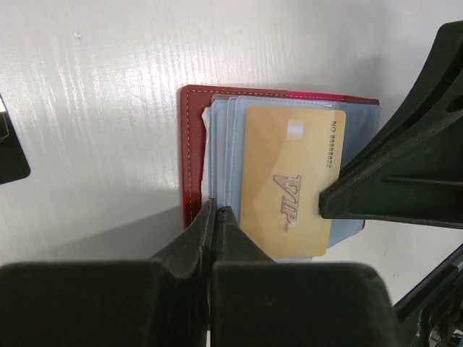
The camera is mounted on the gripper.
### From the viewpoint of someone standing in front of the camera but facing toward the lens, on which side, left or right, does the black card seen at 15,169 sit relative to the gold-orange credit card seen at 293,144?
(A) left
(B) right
(B)

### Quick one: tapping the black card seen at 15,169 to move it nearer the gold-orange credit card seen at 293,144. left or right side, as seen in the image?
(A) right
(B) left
(B)

